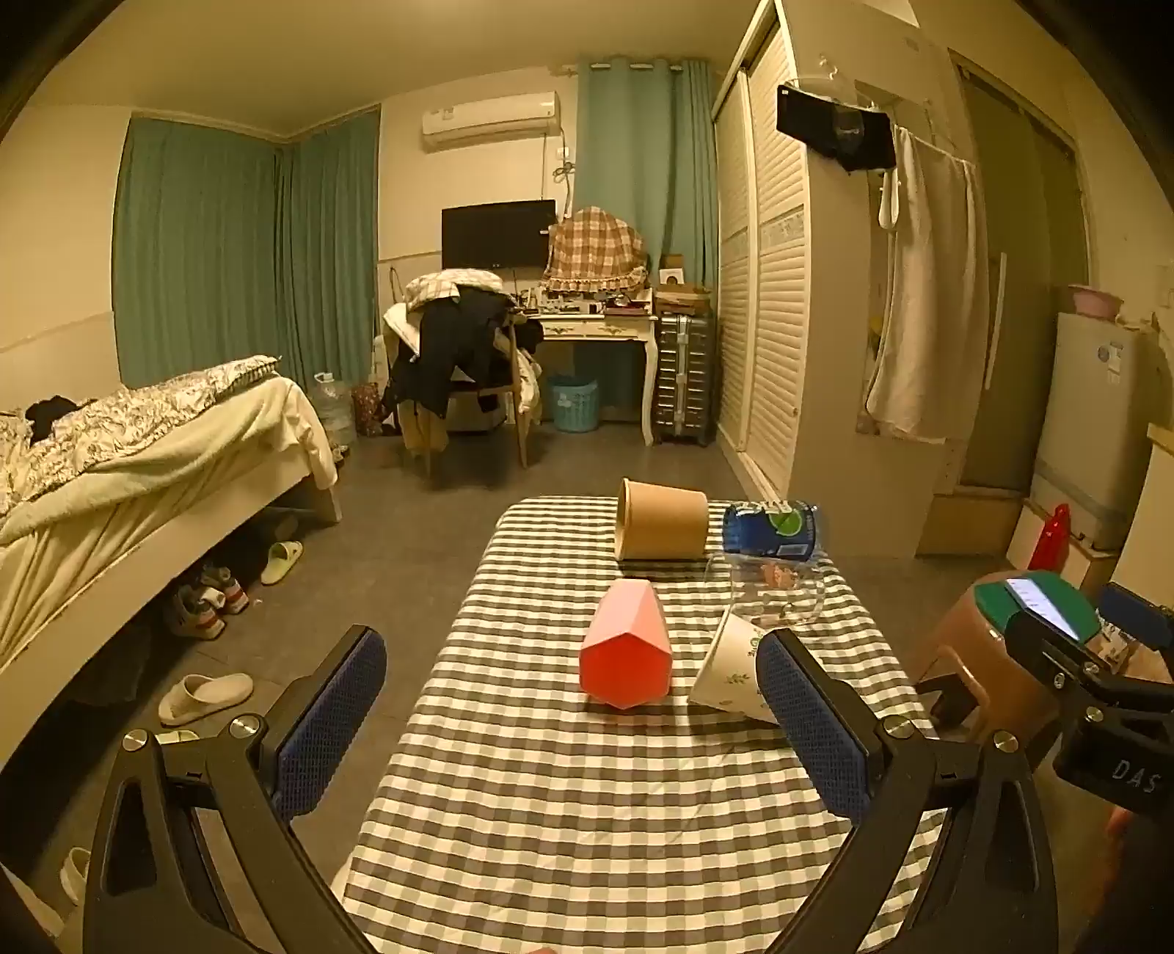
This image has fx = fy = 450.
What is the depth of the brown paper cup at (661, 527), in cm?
46.2
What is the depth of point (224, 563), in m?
1.235
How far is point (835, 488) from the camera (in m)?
1.272
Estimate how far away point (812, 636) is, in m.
0.348
